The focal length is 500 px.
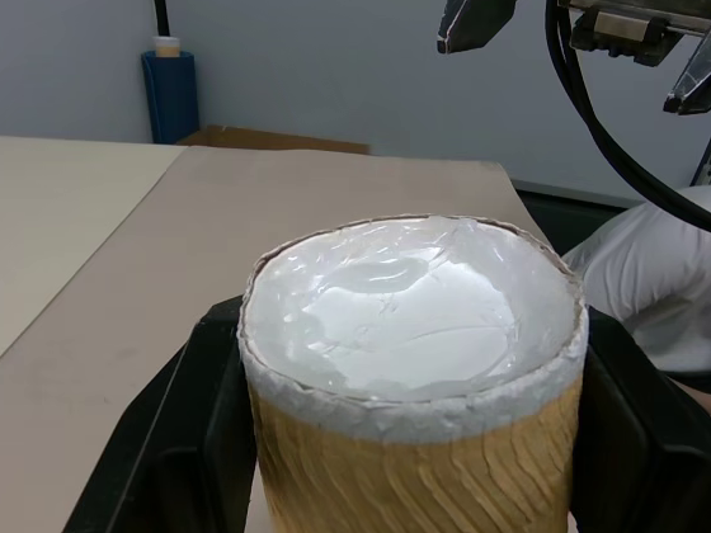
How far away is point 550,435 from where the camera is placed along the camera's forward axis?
0.207 feet

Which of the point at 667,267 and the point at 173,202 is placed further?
the point at 667,267

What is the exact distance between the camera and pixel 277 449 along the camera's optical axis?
0.068 metres

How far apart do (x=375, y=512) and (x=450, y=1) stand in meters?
0.142

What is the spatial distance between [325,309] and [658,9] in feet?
0.516

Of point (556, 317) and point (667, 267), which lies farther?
point (667, 267)

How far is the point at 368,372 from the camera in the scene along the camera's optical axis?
65mm

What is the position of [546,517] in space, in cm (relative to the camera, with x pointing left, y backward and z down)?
(-2.6, -6.7, 3.4)

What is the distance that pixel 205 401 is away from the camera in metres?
0.064

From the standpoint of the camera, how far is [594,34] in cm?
16.8

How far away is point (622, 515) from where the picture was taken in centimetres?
6.1

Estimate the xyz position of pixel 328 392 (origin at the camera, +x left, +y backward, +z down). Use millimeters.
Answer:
(3, -60, 15)

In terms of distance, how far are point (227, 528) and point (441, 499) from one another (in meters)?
0.028

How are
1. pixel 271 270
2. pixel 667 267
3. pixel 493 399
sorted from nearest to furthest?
pixel 493 399
pixel 271 270
pixel 667 267

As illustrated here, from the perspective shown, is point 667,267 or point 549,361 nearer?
point 549,361

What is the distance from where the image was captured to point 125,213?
0.476m

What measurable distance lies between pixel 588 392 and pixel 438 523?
2.8 cm

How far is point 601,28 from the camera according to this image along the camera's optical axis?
0.165 metres

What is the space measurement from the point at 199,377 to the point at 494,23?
141 millimetres

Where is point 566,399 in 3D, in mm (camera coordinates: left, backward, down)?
(-27, -64, 17)

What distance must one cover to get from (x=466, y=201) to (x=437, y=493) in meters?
0.518

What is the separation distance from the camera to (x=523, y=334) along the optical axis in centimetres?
7.0

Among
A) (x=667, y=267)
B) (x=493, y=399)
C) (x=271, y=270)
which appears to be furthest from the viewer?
(x=667, y=267)
